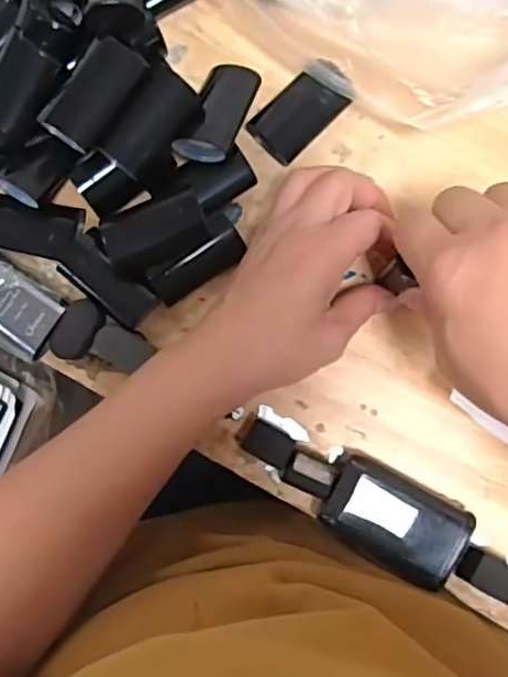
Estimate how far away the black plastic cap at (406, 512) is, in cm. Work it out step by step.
Edge pixels: (331, 485), (460, 558)
True span ≈ 8.3 cm
Apparent span = √((460 − 331)² + (558 − 485)²) = 148 px
Focal length ≈ 620 px
Distance from the camera = focal length × true span / apparent span = 620 × 8.3 / 148 = 34.8 cm
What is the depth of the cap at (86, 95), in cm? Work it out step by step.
Edge pixels: (126, 46), (60, 139)
True span ≈ 6.2 cm
Apparent span = √((126 − 60)² + (139 − 46)²) = 114 px
Distance from the camera = focal length × true span / apparent span = 620 × 6.2 / 114 = 33.7 cm
